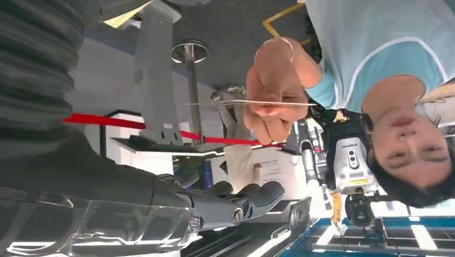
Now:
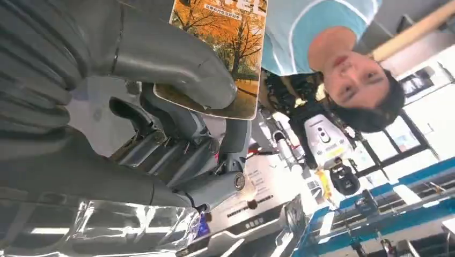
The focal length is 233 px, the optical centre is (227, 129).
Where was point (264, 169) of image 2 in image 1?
[284, 162]
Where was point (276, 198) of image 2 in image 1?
[286, 192]
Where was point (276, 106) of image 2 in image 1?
[313, 114]
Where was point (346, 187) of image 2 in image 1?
[358, 218]
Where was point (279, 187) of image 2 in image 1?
[292, 184]
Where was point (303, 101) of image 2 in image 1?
[344, 118]
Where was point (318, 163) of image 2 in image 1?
[337, 185]
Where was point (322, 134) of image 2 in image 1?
[351, 159]
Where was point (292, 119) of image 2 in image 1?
[325, 133]
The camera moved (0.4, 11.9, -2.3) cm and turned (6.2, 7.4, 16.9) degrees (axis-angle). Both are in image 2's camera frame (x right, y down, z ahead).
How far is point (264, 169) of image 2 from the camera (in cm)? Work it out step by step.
In image 1: (284, 162)
Lens distortion: small
Corrected for the turn = (284, 162) rotated by (-6.2, -7.4, -16.9) degrees = (265, 173)
Parallax in y = 173 - 169 = 4 px, too small to triangulate
Depth by eye ≈ 805.4 cm
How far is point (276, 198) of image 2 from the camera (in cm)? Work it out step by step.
In image 1: (286, 192)
Lens distortion: small
Corrected for the turn = (286, 192) rotated by (-6.2, -7.4, -16.9) degrees = (276, 201)
Parallax in y = 201 - 198 = 3 px, too small to triangulate
Depth by eye ≈ 779.1 cm
